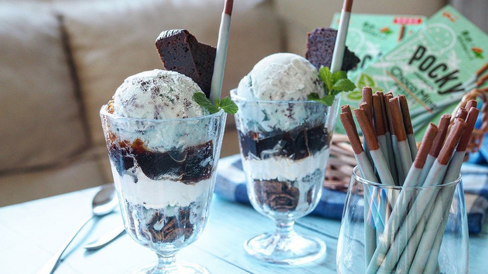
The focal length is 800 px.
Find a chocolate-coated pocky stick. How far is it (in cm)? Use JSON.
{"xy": [368, 193], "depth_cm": 51.2}
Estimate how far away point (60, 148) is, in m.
1.174
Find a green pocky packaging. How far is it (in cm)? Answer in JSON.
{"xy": [376, 34], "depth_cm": 89.8}
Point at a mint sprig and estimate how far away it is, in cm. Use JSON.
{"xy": [218, 104], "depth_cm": 60.2}
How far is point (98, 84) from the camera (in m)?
1.201
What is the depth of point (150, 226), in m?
0.591
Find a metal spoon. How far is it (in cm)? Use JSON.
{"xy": [105, 239], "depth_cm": 67.1}
